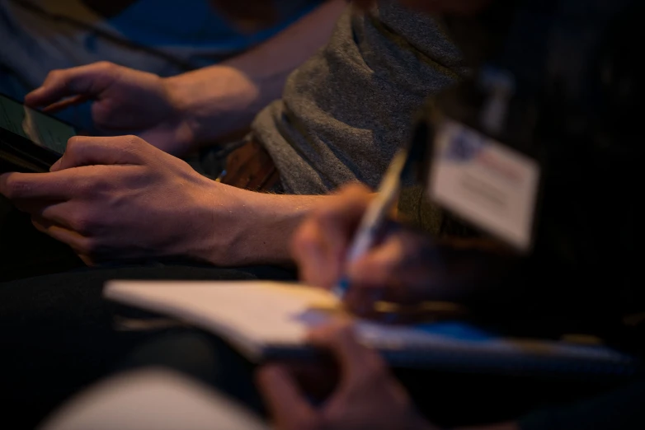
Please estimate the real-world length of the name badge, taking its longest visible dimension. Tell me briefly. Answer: 4.0 in, roughly.
